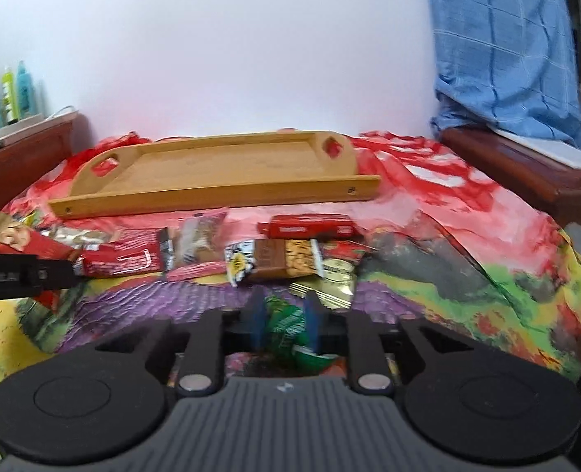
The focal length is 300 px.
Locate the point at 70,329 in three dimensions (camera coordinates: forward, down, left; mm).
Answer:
(175, 71, 159)

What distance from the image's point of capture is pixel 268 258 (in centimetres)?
21.2

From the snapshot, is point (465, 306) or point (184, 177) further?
point (184, 177)

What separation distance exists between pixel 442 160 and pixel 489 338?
406mm

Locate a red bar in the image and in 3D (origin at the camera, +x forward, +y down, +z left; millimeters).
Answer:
(310, 224), at (245, -9, -16)

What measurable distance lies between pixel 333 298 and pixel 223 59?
65.4 centimetres

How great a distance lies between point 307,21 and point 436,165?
0.44 m

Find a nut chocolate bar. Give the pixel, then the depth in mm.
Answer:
(285, 262), 209 mm

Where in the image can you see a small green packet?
(289,328)

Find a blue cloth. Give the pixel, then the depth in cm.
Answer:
(508,40), 49.6 cm

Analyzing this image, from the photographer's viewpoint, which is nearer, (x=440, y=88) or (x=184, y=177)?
(x=184, y=177)

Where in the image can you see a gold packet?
(337, 283)

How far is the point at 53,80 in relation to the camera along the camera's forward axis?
608mm

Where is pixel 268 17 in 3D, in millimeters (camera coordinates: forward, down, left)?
(577, -502, 49)

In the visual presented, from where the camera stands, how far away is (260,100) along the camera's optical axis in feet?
2.24

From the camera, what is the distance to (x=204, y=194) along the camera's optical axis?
0.974 feet

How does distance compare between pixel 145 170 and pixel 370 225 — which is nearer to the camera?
pixel 370 225

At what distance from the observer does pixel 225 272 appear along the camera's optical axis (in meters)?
0.22

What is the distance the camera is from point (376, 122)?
2.319 feet

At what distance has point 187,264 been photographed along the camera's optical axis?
0.22 meters

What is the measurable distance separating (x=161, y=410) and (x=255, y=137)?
509mm

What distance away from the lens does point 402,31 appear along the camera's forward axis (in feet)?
1.91
